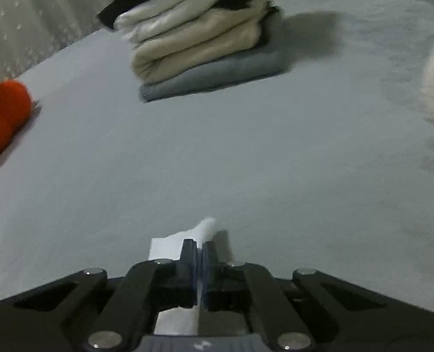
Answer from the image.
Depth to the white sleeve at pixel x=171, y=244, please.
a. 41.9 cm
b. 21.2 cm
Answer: b
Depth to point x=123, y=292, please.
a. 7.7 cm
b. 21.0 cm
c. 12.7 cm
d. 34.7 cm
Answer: a
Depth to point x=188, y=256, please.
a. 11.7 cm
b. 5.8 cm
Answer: a
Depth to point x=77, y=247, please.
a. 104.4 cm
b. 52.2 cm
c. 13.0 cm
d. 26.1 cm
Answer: d
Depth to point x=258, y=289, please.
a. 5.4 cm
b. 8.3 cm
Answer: b
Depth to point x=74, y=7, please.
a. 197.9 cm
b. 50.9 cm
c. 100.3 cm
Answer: a
